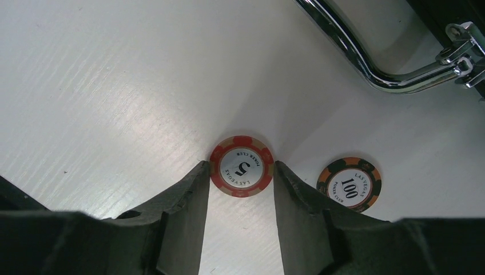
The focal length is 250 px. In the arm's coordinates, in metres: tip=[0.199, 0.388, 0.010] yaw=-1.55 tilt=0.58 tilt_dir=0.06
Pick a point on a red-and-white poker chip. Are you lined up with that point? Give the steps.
Red-and-white poker chip: pixel (241, 157)
Spot straight below the gripper: (241, 165)
Gap right in the image ≈ 0.000 m
Gap up in the image ≈ 0.004 m
Image right, in the arm's axes = (cos(yaw), sin(yaw)) = (cos(-1.55), sin(-1.55)) = (0.021, -1.000)
Image up, in the arm's axes = (-sin(yaw), cos(yaw)) = (1.000, 0.021)
Move = gap right × image right + gap up × image up = 0.000 × (0.021, -1.000) + 0.004 × (1.000, 0.021) = (0.004, 0.000) m
New position = tip + move = (0.199, 0.388) + (0.004, 0.000) = (0.203, 0.388) m
Distance to move = √(0.004² + 0.000²) = 0.004 m
Lined up (within 0.02 m)? 0.004 < 0.02, so yes
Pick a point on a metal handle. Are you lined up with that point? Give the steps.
Metal handle: pixel (452, 67)
Spot straight below the gripper: (241, 165)
Gap right in the image ≈ 0.092 m
Gap up in the image ≈ 0.058 m
Image right, in the arm's axes = (cos(yaw), sin(yaw)) = (cos(-1.55), sin(-1.55)) = (0.021, -1.000)
Image up, in the arm's axes = (-sin(yaw), cos(yaw)) = (1.000, 0.021)
Move = gap right × image right + gap up × image up = 0.092 × (0.021, -1.000) + 0.058 × (1.000, 0.021) = (0.060, -0.091) m
New position = tip + move = (0.199, 0.388) + (0.060, -0.091) = (0.259, 0.297) m
Distance to move = √(0.060² + (-0.091)²) = 0.109 m
Lined up (within 0.02 m)? 0.109 ≥ 0.02, so no
